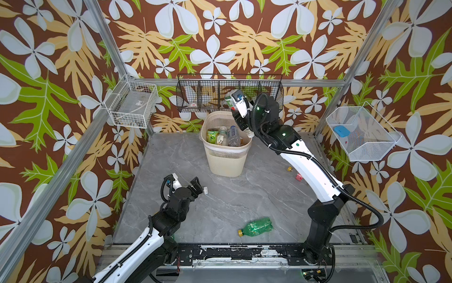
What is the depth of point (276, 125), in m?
0.536
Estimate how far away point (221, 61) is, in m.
0.863
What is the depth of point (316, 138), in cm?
126.3
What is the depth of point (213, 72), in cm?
91.6
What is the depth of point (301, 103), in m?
1.070
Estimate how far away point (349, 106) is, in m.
0.942
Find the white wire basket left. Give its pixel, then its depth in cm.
(131, 103), 87.0 cm
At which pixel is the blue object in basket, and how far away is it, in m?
(341, 130), 0.874 m
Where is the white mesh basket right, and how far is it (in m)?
(363, 135), 0.834 m
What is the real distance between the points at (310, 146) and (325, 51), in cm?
56.8
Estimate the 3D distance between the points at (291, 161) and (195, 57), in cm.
69.4
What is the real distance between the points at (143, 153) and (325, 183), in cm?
108.5
